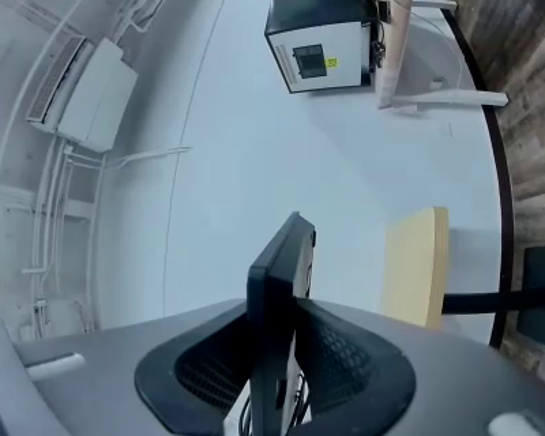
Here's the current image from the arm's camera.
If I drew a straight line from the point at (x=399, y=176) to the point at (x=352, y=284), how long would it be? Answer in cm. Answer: about 22.3 centimetres
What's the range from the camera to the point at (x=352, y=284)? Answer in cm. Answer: about 36.8 centimetres
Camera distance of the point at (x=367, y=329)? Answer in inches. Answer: about 2.8 inches
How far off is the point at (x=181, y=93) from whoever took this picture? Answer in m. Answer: about 0.495 metres
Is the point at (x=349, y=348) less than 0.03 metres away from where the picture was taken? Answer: no
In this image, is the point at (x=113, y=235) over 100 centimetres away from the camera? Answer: no
